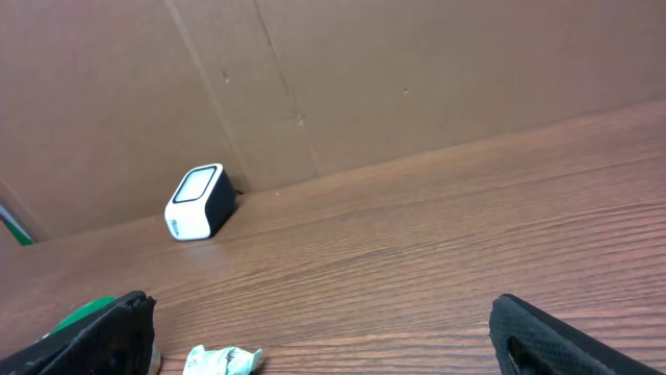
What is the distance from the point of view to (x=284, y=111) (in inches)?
24.00

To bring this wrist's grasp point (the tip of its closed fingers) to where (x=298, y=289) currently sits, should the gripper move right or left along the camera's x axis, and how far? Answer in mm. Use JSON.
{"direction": "left", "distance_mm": 37}

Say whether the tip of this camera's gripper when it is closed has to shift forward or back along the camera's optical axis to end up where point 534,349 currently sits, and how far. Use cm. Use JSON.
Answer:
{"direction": "back", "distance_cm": 1.9}

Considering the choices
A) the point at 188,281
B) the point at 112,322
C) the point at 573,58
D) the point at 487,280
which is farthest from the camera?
the point at 573,58

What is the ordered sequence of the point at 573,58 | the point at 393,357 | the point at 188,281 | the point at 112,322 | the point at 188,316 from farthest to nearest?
the point at 573,58
the point at 188,281
the point at 188,316
the point at 393,357
the point at 112,322

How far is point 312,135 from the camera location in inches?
24.57

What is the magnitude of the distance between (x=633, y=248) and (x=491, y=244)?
4.51 inches

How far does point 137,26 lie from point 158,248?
0.39m

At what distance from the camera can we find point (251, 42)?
0.56 metres

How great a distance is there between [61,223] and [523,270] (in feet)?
3.31

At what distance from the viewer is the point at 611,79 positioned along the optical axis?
0.51 metres

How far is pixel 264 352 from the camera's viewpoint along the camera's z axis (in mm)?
323

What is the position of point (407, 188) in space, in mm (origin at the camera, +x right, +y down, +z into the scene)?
(118, 3, 515)

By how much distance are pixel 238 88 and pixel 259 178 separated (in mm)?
182

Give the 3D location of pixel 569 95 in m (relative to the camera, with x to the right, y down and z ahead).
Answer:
(0.380, -0.144, 0.531)

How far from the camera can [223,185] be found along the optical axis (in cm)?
60.7

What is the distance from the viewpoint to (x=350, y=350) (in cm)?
29.6

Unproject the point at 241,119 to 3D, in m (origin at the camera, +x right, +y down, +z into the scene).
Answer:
(-0.164, -0.124, 0.629)

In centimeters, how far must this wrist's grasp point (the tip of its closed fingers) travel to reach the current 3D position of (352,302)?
26.5

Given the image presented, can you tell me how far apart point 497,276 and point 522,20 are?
392mm

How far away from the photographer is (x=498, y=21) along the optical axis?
1.628 feet

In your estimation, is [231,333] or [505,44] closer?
[231,333]

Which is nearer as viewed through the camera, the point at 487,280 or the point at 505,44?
the point at 487,280

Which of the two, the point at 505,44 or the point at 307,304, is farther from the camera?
the point at 505,44

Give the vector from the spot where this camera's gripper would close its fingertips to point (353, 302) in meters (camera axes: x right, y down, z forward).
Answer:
(0.024, 0.084, 0.250)

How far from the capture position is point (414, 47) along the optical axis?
529 millimetres

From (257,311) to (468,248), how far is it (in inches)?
9.52
